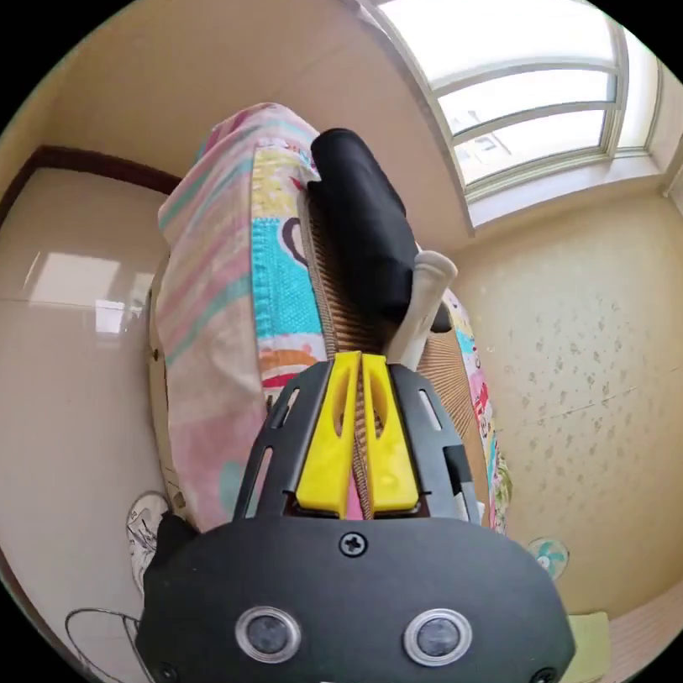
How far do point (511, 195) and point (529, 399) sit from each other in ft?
4.468

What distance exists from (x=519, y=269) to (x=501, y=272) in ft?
0.433

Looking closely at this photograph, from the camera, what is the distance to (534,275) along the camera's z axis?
1.237 metres

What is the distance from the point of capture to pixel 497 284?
1406 millimetres

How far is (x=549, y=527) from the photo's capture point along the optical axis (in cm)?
90.5

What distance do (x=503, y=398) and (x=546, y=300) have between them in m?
0.743

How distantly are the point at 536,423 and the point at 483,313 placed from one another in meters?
0.857

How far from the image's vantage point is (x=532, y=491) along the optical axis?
3.520 feet

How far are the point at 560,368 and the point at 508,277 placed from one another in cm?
72.0

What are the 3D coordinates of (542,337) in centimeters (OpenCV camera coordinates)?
(131.9, -5.3, 120.6)

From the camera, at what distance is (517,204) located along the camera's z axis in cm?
107.9

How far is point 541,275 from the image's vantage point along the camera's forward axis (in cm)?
120.6

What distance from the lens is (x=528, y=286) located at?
1267 millimetres

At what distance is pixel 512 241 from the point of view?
1.317m

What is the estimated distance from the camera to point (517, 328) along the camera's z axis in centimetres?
131.5

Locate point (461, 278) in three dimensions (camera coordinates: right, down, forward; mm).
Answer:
(874, -479, 1569)

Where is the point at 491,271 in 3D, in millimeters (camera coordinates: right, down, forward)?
(1054, -517, 1429)

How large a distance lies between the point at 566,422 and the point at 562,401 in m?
0.150
